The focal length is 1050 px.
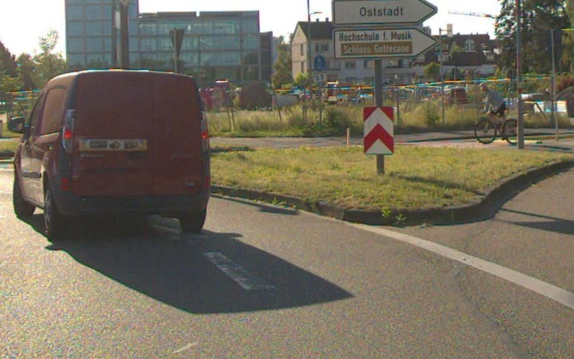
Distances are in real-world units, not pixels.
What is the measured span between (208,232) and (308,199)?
3179 millimetres

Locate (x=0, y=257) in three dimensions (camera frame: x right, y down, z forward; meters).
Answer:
(-2.69, 0.69, 10.28)

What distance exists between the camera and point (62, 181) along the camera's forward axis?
36.7 ft

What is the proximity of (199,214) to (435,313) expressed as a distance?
17.2 feet

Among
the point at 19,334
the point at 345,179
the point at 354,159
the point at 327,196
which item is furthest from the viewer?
the point at 354,159

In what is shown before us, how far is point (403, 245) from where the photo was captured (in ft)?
34.0

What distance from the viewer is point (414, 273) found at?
880cm

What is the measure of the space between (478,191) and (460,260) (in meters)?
4.89

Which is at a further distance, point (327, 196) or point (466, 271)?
point (327, 196)

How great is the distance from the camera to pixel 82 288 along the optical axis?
8.33 metres

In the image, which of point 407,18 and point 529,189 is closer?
point 529,189

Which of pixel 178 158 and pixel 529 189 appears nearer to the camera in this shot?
pixel 178 158

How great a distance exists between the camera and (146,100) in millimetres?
11082

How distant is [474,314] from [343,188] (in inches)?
301

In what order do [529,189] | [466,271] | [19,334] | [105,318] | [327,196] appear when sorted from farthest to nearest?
[529,189]
[327,196]
[466,271]
[105,318]
[19,334]

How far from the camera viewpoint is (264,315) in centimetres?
729

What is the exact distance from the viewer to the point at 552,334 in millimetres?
6546

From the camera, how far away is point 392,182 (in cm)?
1502

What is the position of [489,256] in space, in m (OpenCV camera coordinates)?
(1.87, 0.68, 9.61)

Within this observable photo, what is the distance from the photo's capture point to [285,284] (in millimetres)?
8469

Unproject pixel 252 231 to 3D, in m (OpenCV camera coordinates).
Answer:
(-0.38, 0.54, 11.66)

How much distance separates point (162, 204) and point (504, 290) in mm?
4348

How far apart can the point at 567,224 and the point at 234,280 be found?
482 centimetres
